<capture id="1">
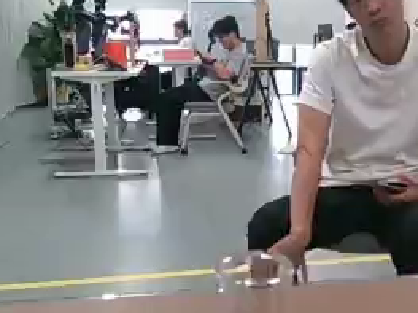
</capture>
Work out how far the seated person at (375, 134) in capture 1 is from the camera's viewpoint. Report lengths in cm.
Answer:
157
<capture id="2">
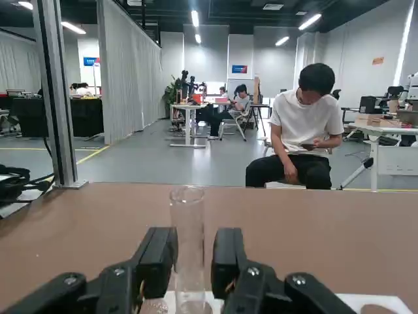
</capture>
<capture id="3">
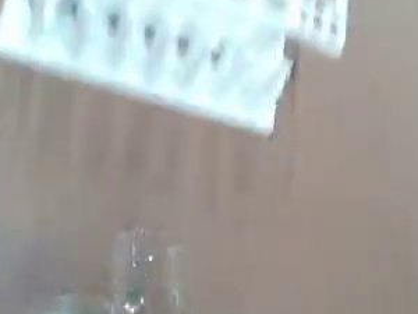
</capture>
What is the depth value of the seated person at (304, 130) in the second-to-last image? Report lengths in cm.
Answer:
165
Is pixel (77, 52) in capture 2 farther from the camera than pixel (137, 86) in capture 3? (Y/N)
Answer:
Y
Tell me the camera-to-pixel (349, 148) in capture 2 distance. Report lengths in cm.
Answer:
478
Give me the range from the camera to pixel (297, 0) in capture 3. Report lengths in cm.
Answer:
36
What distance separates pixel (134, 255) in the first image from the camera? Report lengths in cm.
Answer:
295
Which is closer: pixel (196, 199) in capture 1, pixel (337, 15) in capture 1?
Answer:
pixel (196, 199) in capture 1
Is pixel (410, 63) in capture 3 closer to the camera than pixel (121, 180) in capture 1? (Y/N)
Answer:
Y
